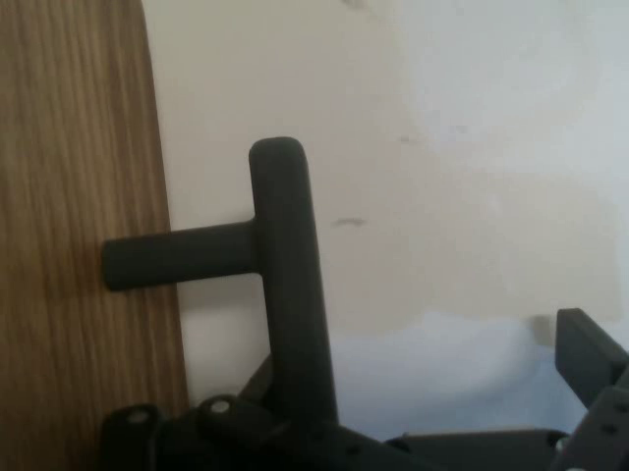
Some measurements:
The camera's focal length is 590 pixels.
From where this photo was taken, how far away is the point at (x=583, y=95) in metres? 0.211
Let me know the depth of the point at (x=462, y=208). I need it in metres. 0.215
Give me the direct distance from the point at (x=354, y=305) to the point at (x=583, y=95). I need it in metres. 0.110
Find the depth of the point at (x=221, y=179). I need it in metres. 0.224
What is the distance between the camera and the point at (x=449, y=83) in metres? 0.216
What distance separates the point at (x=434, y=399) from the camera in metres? 0.214
